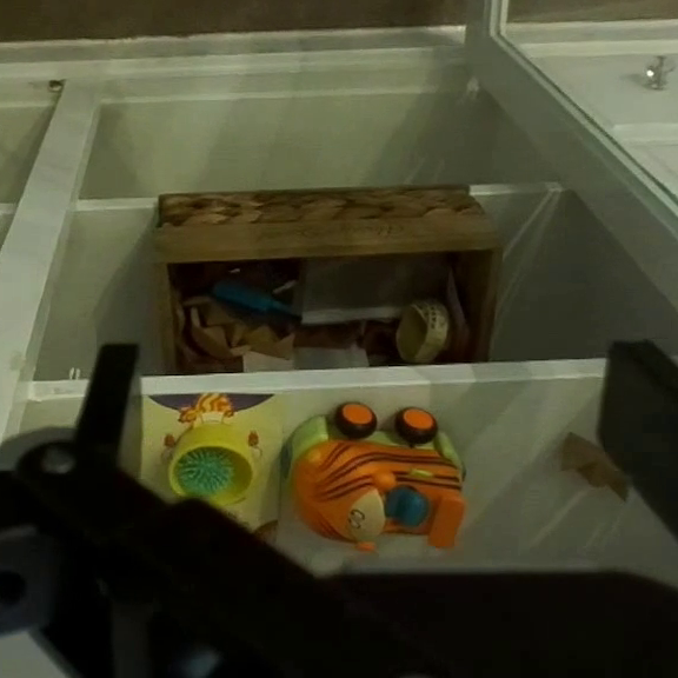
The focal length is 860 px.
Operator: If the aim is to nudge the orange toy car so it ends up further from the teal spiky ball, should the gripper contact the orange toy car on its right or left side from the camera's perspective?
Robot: Left
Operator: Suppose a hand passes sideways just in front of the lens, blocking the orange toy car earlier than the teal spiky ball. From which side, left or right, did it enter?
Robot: Right
